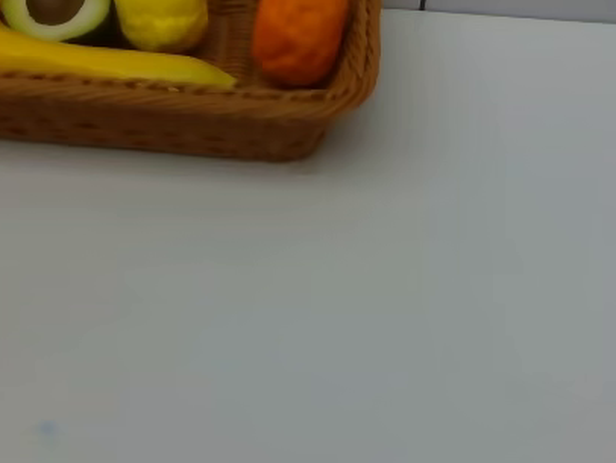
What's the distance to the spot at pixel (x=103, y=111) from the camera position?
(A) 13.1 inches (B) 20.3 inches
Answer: B
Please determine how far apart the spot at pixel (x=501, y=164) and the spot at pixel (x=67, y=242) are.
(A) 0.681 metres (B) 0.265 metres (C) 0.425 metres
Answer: B
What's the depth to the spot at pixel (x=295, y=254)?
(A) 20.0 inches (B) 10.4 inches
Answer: A
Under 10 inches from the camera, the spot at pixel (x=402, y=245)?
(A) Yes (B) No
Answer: B
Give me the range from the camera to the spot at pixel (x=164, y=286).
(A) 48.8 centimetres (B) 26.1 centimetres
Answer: A
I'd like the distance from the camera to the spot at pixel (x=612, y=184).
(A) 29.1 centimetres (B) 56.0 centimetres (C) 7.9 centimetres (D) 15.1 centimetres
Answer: B
